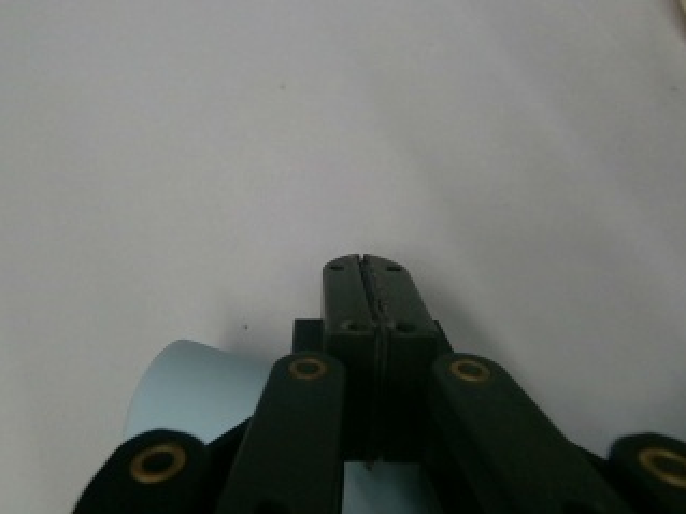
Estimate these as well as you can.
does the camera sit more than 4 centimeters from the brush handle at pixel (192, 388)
yes
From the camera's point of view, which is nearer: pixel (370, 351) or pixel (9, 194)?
pixel (370, 351)
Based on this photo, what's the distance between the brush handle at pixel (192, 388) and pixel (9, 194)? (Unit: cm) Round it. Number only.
10
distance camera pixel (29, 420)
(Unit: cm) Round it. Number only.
12
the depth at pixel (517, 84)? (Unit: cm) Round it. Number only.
13
